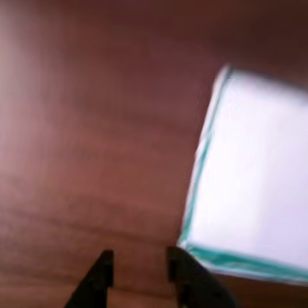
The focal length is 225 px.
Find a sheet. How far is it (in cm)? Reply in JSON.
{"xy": [276, 184], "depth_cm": 20.7}
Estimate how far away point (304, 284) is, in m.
0.203
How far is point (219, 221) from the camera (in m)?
0.199
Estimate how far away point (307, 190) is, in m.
0.210
